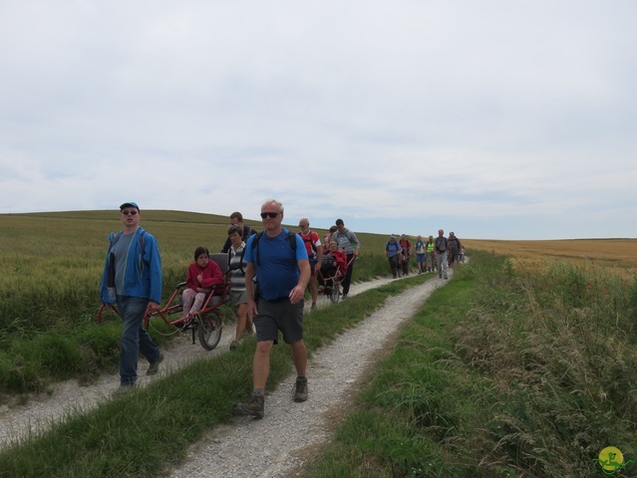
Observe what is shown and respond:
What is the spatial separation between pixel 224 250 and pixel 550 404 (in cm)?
772

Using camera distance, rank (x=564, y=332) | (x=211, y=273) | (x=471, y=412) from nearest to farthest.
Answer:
(x=471, y=412) < (x=564, y=332) < (x=211, y=273)

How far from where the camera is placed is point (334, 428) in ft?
13.6

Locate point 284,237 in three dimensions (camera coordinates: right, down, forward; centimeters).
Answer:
(-38, -2, 491)

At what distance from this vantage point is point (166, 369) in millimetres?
5946

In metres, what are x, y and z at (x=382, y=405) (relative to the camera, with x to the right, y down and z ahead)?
(0.65, 1.70, 4.41)

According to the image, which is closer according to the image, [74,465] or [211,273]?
[74,465]

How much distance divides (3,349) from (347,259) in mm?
8810

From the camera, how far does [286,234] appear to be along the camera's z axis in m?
4.92

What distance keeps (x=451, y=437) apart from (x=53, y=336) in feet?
19.6

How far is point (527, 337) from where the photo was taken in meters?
5.21

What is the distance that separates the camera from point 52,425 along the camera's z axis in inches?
152

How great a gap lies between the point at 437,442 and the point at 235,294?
4896mm

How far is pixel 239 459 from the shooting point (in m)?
3.67

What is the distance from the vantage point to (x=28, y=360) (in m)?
5.67

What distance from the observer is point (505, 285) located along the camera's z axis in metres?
10.6

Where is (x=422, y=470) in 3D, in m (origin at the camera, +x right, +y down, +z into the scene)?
(0.75, 1.67, 3.12)

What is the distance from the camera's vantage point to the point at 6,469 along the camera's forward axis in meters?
3.13

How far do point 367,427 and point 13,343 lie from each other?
5400mm

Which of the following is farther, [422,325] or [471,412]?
[422,325]

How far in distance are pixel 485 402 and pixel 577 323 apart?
2.15 meters

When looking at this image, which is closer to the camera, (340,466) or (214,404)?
(340,466)

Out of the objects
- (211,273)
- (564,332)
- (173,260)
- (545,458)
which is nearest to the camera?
(545,458)
